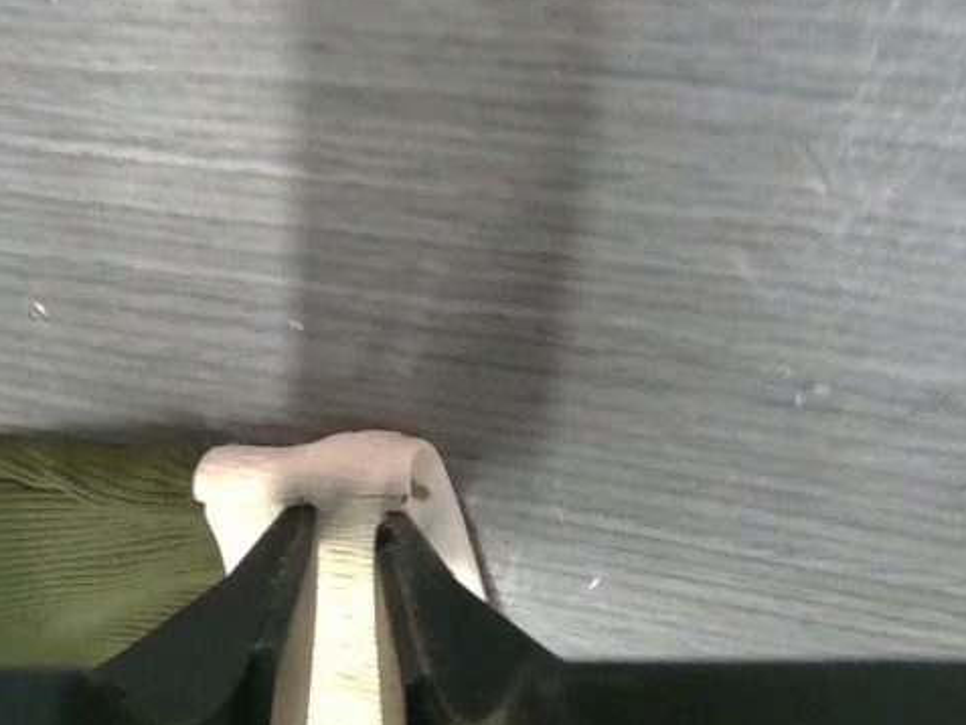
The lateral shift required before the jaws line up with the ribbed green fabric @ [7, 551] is 0.068 metres to the left.
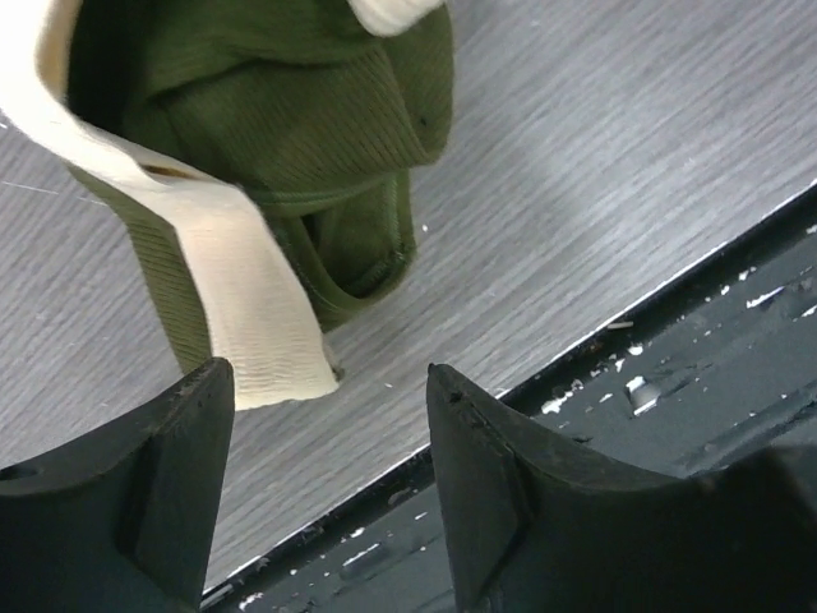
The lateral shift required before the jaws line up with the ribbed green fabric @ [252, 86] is 0.018 metres to the left.
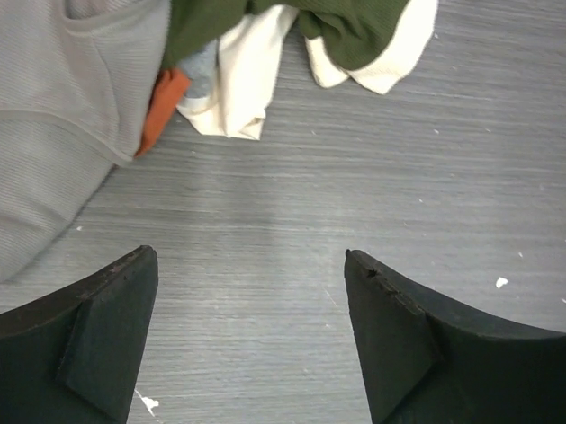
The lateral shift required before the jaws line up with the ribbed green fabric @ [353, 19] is 0.059 metres to the right.
